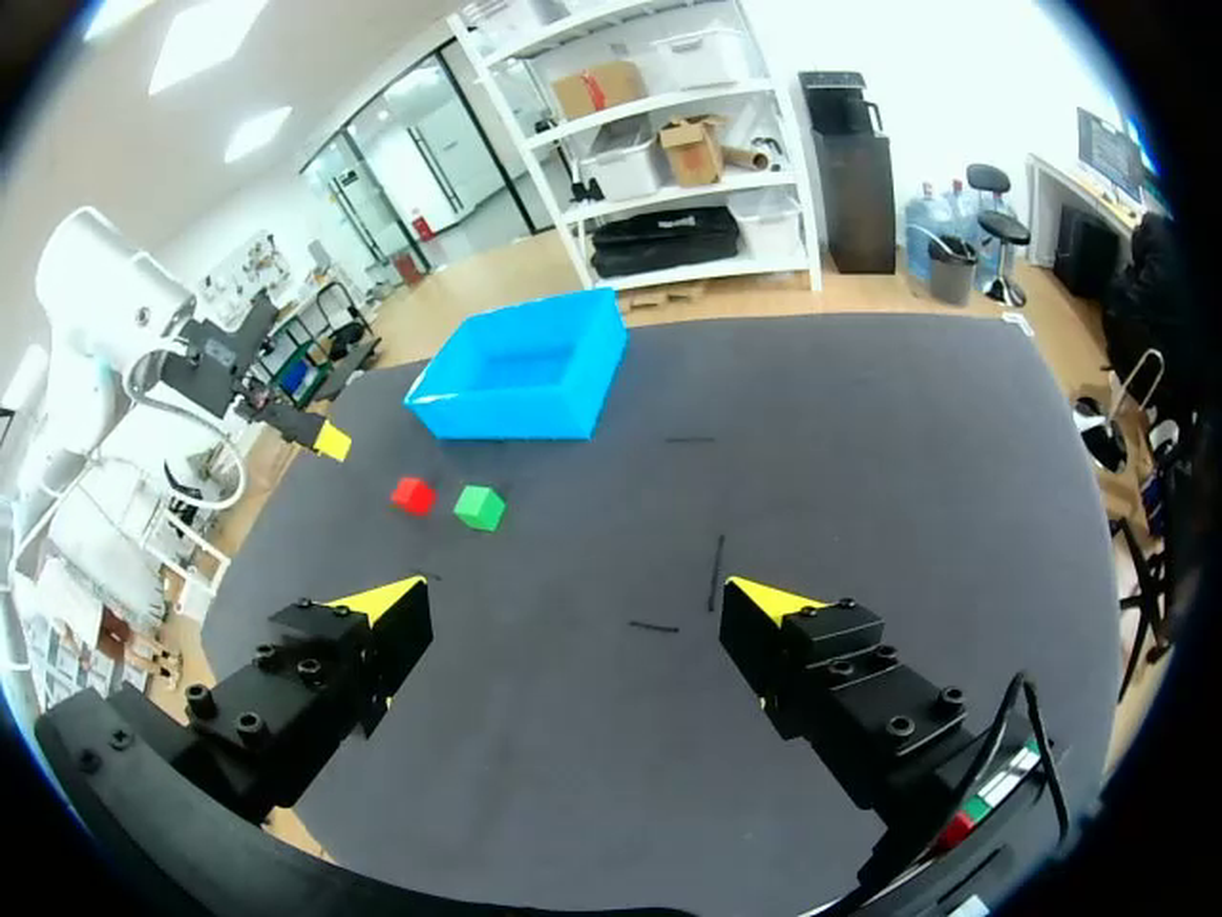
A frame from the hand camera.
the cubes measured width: 46 mm
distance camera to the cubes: 345 mm
